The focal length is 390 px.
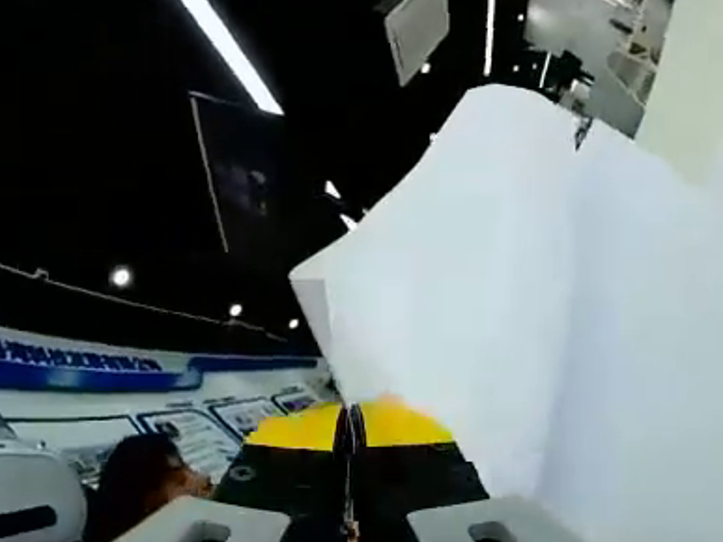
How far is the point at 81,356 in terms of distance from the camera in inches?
78.14

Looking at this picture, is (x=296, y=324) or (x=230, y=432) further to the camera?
(x=296, y=324)

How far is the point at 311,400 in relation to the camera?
439.9 centimetres

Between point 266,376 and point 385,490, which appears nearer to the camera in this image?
point 385,490

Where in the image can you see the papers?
[591, 335]

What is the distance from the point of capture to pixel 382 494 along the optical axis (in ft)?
0.224

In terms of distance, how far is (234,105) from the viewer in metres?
0.763

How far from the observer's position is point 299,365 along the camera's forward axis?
531.2 centimetres

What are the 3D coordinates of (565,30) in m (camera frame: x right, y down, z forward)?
(3.270, -3.652, 4.731)

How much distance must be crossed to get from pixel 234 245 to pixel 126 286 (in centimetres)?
205.6

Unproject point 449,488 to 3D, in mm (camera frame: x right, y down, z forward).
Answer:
(18, 44, 69)

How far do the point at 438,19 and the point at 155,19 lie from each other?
8.586ft

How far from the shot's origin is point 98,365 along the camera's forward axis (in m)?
2.064

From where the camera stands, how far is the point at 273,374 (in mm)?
4404

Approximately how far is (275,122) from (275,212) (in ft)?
0.895

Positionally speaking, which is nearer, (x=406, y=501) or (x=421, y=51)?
(x=406, y=501)

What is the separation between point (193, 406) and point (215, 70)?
2.361 meters

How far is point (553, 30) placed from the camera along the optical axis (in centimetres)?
484.4
